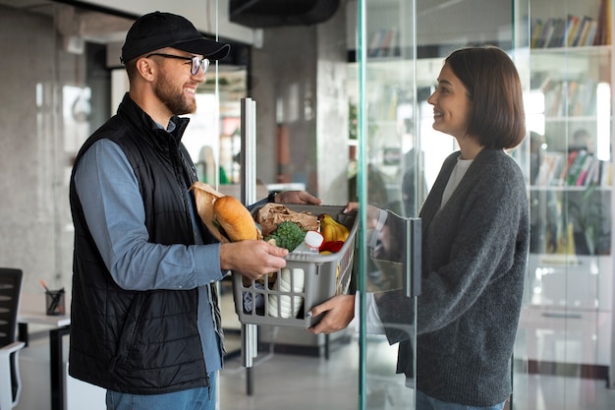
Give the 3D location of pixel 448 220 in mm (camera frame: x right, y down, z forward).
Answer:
(286, 32, 1510)

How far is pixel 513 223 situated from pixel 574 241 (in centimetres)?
358

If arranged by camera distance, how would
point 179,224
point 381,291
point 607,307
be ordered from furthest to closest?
point 607,307 → point 179,224 → point 381,291

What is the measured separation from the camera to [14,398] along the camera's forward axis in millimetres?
3436

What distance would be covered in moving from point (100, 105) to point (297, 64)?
5.70 feet

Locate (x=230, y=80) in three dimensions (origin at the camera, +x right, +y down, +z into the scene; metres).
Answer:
(-0.63, -1.02, 6.07)

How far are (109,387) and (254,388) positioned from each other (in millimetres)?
3290

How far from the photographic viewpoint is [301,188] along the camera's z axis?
5.67 metres

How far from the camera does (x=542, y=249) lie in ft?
16.1

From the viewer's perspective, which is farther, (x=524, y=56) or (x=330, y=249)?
(x=524, y=56)

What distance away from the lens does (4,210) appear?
5496 millimetres

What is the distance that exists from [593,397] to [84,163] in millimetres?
3824

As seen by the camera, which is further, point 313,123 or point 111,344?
point 313,123

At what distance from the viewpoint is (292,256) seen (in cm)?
145

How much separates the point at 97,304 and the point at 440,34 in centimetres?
99

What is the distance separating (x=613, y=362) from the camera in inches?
187

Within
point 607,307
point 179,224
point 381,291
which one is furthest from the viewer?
point 607,307

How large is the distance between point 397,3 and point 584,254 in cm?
376

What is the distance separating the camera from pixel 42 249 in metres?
5.77

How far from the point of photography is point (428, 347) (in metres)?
1.56

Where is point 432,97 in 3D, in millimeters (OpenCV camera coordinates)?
(262, -224, 1562)

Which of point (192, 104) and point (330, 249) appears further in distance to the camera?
point (192, 104)

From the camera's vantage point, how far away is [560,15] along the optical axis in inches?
193
